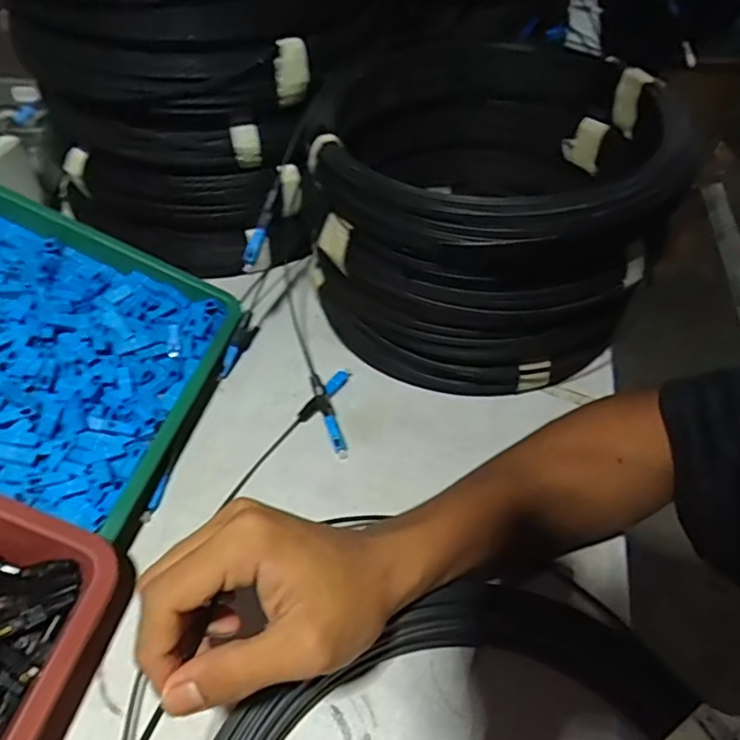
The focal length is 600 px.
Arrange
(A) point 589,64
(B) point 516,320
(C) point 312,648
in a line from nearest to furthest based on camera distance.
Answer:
(C) point 312,648
(B) point 516,320
(A) point 589,64

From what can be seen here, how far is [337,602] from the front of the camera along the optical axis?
250 millimetres

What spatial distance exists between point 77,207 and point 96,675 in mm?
431

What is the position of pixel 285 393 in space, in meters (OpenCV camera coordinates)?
(-0.066, 0.018, 0.473)

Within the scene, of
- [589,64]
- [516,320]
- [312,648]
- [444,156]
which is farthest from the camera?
[444,156]

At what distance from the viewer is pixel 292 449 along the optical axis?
43.5 cm

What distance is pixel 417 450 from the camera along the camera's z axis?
434 mm

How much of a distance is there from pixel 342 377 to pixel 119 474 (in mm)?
172

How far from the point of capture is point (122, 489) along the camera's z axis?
0.384 m

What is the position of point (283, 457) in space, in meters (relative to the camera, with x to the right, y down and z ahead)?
(-0.062, 0.063, 0.430)

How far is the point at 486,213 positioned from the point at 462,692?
0.258m

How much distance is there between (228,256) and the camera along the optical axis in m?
0.549

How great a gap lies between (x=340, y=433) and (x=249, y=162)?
0.761 feet

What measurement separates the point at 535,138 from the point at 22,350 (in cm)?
45.5

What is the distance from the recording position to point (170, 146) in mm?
468

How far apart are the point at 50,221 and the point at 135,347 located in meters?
0.131

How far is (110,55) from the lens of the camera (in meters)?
0.427

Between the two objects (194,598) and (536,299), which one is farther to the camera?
(536,299)

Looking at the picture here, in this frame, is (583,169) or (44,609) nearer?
(44,609)

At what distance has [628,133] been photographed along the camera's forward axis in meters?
0.461

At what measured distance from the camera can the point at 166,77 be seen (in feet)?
1.396

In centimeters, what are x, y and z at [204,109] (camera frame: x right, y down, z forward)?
(-12.0, -19.0, 43.9)

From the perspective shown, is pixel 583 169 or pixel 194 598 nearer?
pixel 194 598
